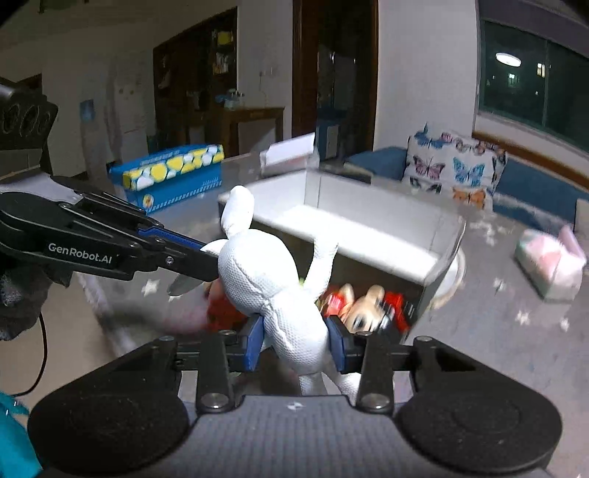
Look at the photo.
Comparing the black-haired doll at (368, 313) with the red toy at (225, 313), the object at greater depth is the red toy.
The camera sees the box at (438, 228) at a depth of 35.1 centimeters.
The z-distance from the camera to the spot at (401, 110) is 182.2 centimeters.
